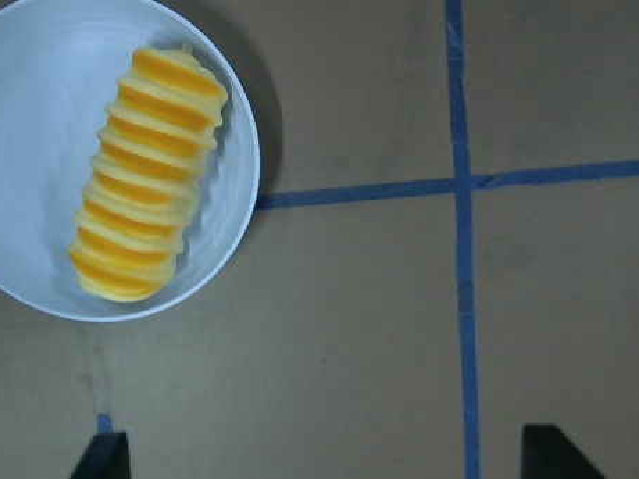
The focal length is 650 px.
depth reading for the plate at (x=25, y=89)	400 mm
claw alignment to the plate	166 mm left / 106 mm up
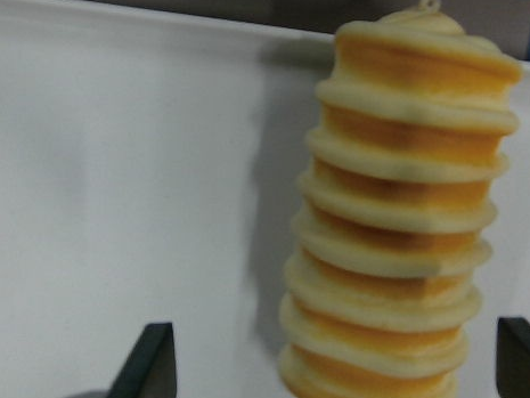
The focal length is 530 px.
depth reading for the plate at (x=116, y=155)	203 mm
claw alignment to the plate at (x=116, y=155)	79 mm left / 47 mm up
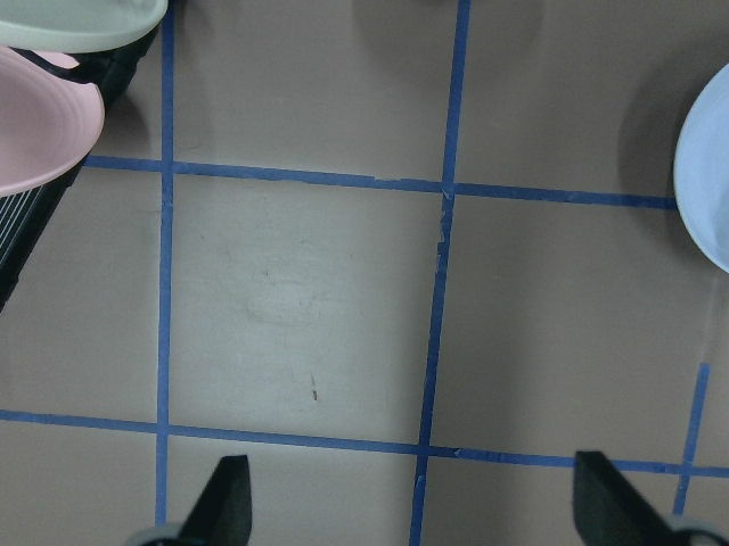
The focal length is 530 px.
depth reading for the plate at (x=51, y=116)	409 mm
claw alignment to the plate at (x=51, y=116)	259 mm left / 152 mm up
